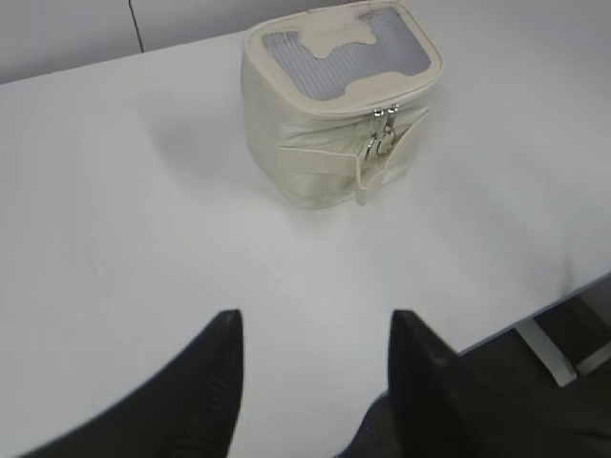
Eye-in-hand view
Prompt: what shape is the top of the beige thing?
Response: a rounded rectangle

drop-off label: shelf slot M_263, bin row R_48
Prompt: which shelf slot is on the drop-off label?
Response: the label says shelf slot M_263.

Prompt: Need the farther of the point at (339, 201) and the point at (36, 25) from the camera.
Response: The point at (36, 25)

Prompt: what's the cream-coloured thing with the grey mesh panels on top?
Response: it's a small fabric bag or case with a zip.

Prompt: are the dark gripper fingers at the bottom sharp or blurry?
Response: blurry, out of focus

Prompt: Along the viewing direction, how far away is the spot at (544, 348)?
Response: 16.3 inches

